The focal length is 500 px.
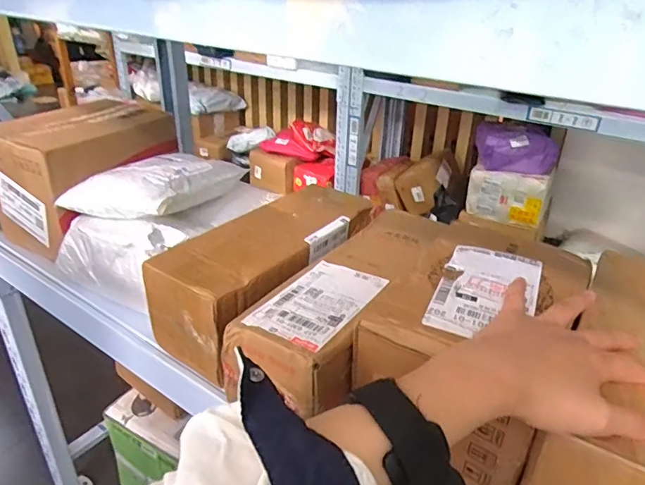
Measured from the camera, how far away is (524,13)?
0.194 m

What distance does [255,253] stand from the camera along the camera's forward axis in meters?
0.495

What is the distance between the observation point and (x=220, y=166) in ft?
2.044

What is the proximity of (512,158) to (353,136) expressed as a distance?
64.4 centimetres

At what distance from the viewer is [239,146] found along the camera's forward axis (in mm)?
2607

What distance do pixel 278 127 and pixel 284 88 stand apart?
0.285 meters

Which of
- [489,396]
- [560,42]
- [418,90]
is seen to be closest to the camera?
[560,42]

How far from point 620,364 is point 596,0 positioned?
23.9 centimetres

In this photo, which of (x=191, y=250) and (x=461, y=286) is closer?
(x=461, y=286)

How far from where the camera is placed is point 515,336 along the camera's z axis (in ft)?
1.044

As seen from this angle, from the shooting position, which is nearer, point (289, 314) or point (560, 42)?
point (560, 42)

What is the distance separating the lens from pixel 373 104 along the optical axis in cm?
213.1

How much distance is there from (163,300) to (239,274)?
0.079 meters

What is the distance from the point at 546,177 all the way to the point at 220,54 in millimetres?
1575

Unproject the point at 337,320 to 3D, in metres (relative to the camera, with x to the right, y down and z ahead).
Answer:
(0.012, 0.064, 0.412)

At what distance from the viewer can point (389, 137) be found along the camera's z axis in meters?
2.390

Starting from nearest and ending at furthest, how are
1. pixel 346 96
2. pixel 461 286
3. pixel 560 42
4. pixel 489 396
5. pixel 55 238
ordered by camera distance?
pixel 560 42 → pixel 489 396 → pixel 461 286 → pixel 55 238 → pixel 346 96

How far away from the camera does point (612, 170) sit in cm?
189.1

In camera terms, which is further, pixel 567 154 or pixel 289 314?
pixel 567 154

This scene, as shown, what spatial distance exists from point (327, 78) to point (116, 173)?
1685 mm

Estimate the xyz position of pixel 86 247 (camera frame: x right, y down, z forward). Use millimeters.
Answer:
(-274, 5, 579)

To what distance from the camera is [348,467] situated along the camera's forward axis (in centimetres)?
22.4

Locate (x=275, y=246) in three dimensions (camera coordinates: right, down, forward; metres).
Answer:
(-0.048, 0.004, 0.508)
